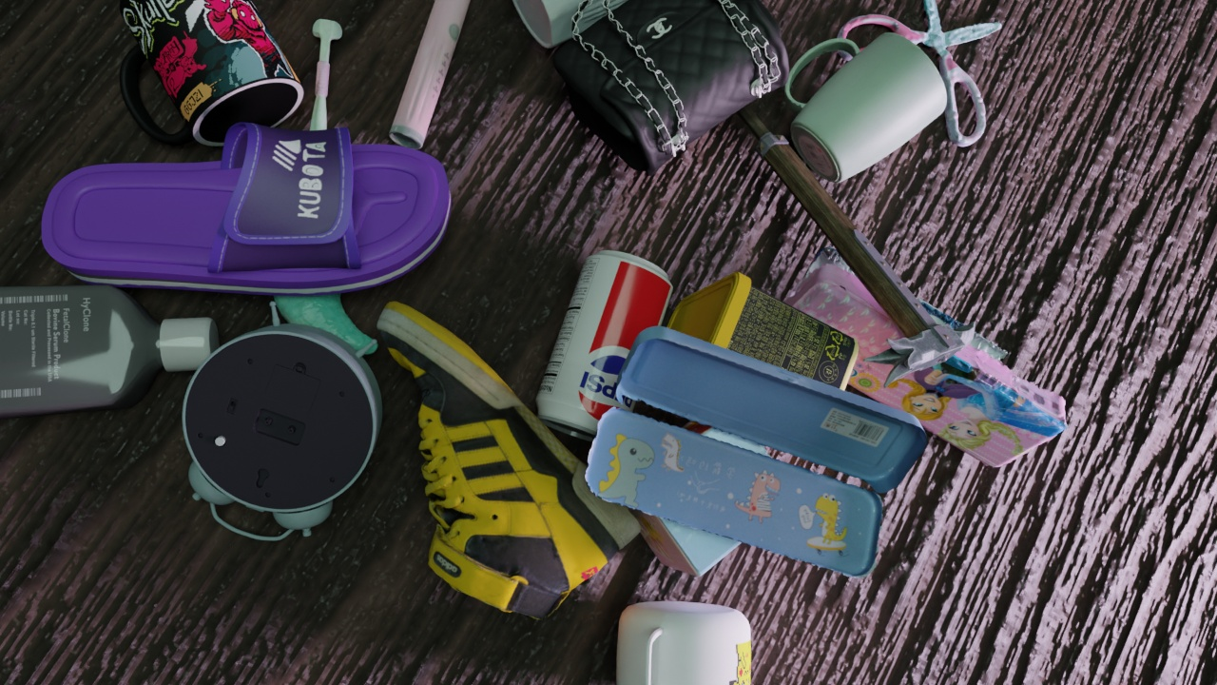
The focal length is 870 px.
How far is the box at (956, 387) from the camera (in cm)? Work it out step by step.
Edges: (796, 288), (1051, 439)
Real size across the view ≈ 23.8 cm
Size in the image = sqrt((1051 - 796)^2 + (439 - 288)^2) = 296 px
Depth = focal length * real size / size in the image = 870 * 23.8 / 296 = 70.0 cm
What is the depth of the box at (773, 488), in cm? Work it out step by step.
Edges: (599, 419), (880, 518)
Real size across the view ≈ 19.7 cm
Size in the image = sqrt((880 - 599)^2 + (518 - 419)^2) = 298 px
Depth = focal length * real size / size in the image = 870 * 19.7 / 298 = 57.5 cm
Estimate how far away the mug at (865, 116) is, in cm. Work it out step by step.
Edges: (794, 147), (926, 53)
Real size across the view ≈ 13.3 cm
Size in the image = sqrt((926 - 794)^2 + (147 - 53)^2) = 162 px
Depth = focal length * real size / size in the image = 870 * 13.3 / 162 = 71.4 cm
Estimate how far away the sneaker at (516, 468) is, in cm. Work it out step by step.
Edges: (378, 318), (610, 560)
Real size across the view ≈ 23.2 cm
Size in the image = sqrt((610 - 378)^2 + (560 - 318)^2) = 335 px
Depth = focal length * real size / size in the image = 870 * 23.2 / 335 = 60.3 cm
